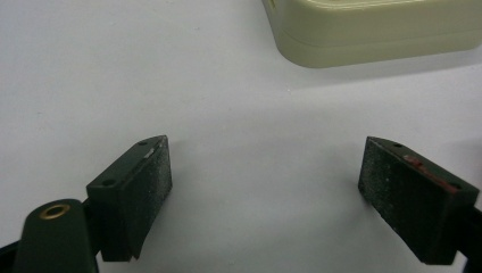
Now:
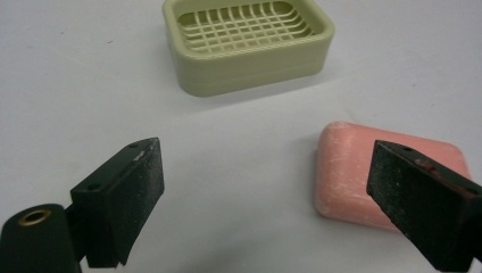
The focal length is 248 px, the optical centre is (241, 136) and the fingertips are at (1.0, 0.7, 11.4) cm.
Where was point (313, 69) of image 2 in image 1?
[471, 41]
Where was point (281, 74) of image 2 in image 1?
[426, 45]
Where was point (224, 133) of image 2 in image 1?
[343, 121]
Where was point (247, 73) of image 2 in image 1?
[383, 38]
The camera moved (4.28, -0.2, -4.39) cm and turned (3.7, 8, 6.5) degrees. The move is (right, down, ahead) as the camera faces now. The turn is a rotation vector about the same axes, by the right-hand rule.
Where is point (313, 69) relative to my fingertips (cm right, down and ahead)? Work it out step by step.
Same point in image 1: (471, 41)
Lens distortion: small
Without the rotation = (471, 41) rotated by (-3.7, -8, -6.5) degrees = (400, 47)
Disparity in x = 400 − 313 = 87 px
Pixels from centre = 400 − 241 = 159 px
Depth = (focal length × move right − pixels from centre × move ahead) ÷ disparity = (248 × 4.28 − 159 × (-4.39)) ÷ 87 = (1061.44 − (-698.01)) ÷ 87 = 1759.45 ÷ 87 = 20.2 cm
Right of the camera = (x − centre x) × depth ÷ focal length = (313 − 241) × 20.2 ÷ 248 = 5.9 cm
Down from the camera = (y − centre y) × depth ÷ focal length = (69 − 136) × 20.2 ÷ 248 = -5.5 cm
From the fingertips = (right, down, depth) − fingertips = (5.9, -5.5, 20.2) − (1.0, 0.7, 11.4) = (4.9, -6.2, 8.8) cm
Between the fingers? no
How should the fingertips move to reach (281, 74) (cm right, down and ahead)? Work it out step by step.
Same point in image 1: (426, 45)
Lens distortion: small
Without the rotation = (426, 45) rotated by (-3.7, -8, -6.5) degrees = (365, 53)
Disparity in x = 365 − 281 = 84 px
Pixels from centre = 365 − 241 = 124 px
Depth = (focal length × move right − pixels from centre × move ahead) ÷ disparity = (248 × 4.28 − 124 × (-4.39)) ÷ 84 = (1061.44 − (-544.36)) ÷ 84 = 1605.8 ÷ 84 = 19.1 cm
Right of the camera = (x − centre x) × depth ÷ focal length = (281 − 241) × 19.1 ÷ 248 = 3.1 cm
Down from the camera = (y − centre y) × depth ÷ focal length = (74 − 136) × 19.1 ÷ 248 = -4.8 cm
From the fingertips = (right, down, depth) − fingertips = (3.1, -4.8, 19.1) − (1.0, 0.7, 11.4) = (2.1, -5.5, 7.7) cm
Between the fingers? no
